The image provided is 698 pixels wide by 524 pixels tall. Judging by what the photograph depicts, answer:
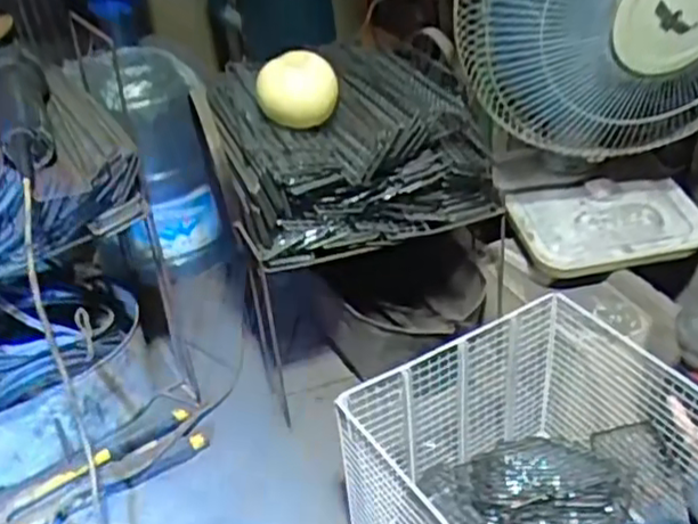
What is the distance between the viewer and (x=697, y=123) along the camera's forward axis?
90.5 centimetres

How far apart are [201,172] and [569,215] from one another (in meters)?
0.568

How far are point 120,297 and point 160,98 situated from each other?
11.63 inches

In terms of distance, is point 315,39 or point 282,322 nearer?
point 282,322

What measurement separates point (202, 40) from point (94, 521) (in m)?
0.797

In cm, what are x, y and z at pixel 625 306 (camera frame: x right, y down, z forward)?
(35.2, 5.7, 93.8)

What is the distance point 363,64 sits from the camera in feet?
3.068

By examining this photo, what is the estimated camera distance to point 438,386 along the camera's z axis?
0.826 m

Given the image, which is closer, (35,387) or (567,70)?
(567,70)

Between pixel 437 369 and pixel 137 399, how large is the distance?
449mm

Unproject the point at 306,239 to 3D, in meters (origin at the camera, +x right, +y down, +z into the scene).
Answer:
(-0.049, -0.025, 0.841)

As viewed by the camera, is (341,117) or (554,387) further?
(554,387)

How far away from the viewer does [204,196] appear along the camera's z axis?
1193mm

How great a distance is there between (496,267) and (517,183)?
120 mm

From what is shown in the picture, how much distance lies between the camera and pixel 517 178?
3.404 feet

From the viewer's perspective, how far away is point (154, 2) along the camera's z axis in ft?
4.152

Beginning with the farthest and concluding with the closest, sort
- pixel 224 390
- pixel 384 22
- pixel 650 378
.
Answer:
pixel 384 22 > pixel 224 390 > pixel 650 378

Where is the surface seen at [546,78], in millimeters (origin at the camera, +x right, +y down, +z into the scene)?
(213, -198, 793)

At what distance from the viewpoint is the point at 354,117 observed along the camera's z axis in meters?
0.844

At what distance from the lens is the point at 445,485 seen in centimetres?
90.2

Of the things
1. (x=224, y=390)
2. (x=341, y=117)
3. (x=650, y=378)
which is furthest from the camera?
(x=224, y=390)

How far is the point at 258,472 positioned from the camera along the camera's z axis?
97.7 centimetres

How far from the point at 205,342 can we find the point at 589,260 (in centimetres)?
59.5
